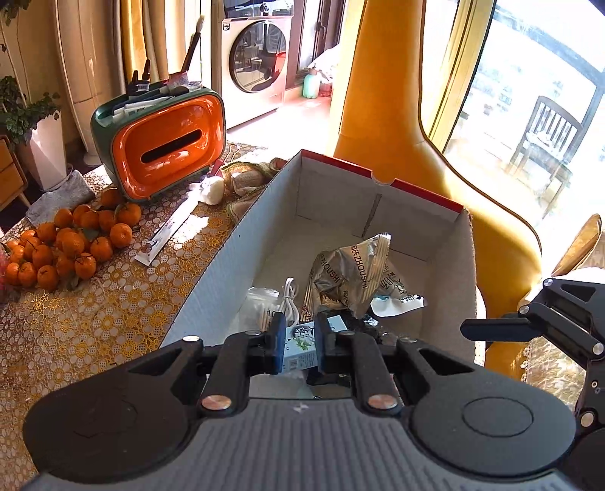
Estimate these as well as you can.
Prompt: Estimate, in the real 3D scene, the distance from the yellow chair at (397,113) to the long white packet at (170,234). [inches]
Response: ~18.7 inches.

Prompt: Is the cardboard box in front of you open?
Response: Yes, it's open.

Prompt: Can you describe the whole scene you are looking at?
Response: I'm looking at an open cardboard box on a table, with shiny packets, a white cable and a small light blue box inside it. A pile of small orange fruit and a green and orange holder are also on the table. Behind it are a yellow chair, a front-loading washing machine and a bright window.

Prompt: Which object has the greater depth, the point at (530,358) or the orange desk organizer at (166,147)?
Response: The point at (530,358).

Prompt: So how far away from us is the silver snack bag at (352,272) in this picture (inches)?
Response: ~10.5 inches.

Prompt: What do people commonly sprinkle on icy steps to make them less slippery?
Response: Salt or sand.

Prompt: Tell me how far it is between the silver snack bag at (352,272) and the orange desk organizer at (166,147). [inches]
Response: ~11.9 inches.

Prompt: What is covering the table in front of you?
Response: The table is covered with a shiny, gold-toned cloth with a floral pattern.

